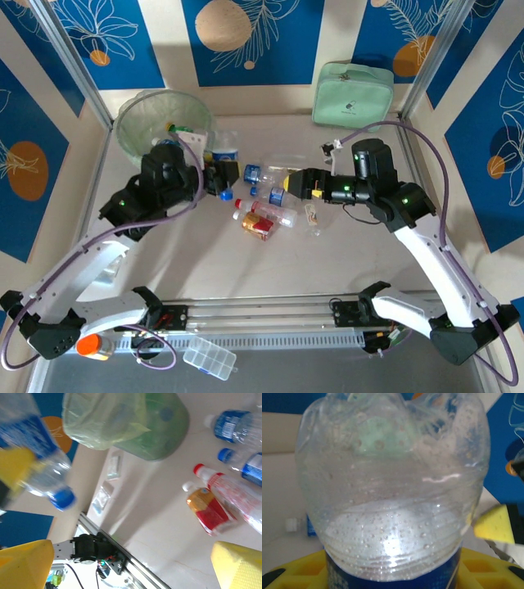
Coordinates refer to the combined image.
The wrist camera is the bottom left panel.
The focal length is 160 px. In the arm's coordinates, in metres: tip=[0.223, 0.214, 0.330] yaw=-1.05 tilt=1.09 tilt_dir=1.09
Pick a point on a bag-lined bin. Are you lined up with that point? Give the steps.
Bag-lined bin: pixel (127, 422)
Spot straight below the gripper: (253, 553)
Gap right in the picture ≈ -0.124 m
Gap up in the picture ≈ 0.260 m
Picture right, in the arm's axes = (cos(yaw), sin(yaw)) = (cos(-1.05), sin(-1.05)) = (0.498, -0.867)
Picture up, in the arm's axes = (-sin(yaw), cos(yaw)) = (0.867, 0.498)
Move = gap right × picture right + gap up × picture up = -0.124 × (0.498, -0.867) + 0.260 × (0.867, 0.498) = (0.164, 0.237) m
New position = tip + move = (0.223, 0.214) + (0.164, 0.237) = (0.387, 0.451) m
Length of the move = √(0.164² + 0.237²) = 0.288 m
Lined up (within 0.02 m)? 0.288 ≥ 0.02, so no
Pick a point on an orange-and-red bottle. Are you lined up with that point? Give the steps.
Orange-and-red bottle: pixel (208, 511)
Spot straight below the gripper: (253, 553)
Gap right in the picture ≈ -0.044 m
Gap up in the picture ≈ 0.080 m
Picture right, in the arm's axes = (cos(yaw), sin(yaw)) = (cos(-1.05), sin(-1.05)) = (0.498, -0.867)
Picture up, in the arm's axes = (-sin(yaw), cos(yaw)) = (0.867, 0.498)
Move = gap right × picture right + gap up × picture up = -0.044 × (0.498, -0.867) + 0.080 × (0.867, 0.498) = (0.047, 0.078) m
New position = tip + move = (0.223, 0.214) + (0.047, 0.078) = (0.270, 0.292) m
Length of the move = √(0.047² + 0.078²) = 0.091 m
Lined up (within 0.02 m)? 0.091 ≥ 0.02, so no
